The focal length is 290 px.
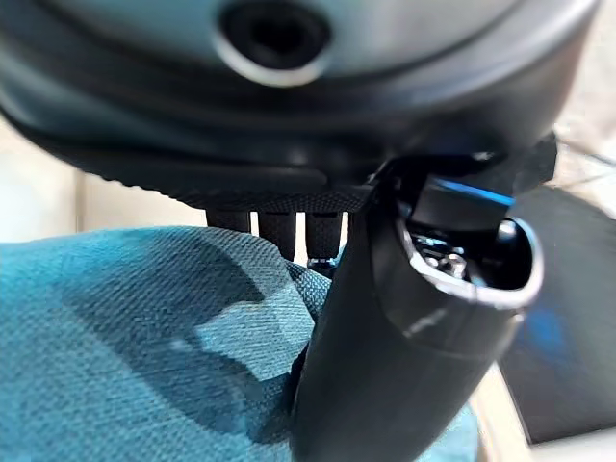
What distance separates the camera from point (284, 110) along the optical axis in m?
0.053

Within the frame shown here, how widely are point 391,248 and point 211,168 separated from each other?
0.137ft

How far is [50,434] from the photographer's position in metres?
0.061

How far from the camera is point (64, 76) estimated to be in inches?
1.87

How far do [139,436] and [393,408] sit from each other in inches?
2.37

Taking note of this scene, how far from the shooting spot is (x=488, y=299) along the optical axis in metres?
0.055

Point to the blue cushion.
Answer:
(126, 327)

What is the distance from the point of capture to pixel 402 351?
6.4 cm

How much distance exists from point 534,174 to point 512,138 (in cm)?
1.9

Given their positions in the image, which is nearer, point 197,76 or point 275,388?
point 197,76

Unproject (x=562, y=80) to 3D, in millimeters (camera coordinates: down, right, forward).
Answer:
(-29, 43, 51)

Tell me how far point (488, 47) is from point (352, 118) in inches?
0.91

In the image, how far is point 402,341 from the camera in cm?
6.3

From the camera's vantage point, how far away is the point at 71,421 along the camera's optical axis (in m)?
0.064

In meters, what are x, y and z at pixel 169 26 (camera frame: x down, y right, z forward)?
(-0.033, -0.023, 0.044)

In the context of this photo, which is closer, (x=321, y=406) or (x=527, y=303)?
(x=527, y=303)

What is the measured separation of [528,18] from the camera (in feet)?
0.129
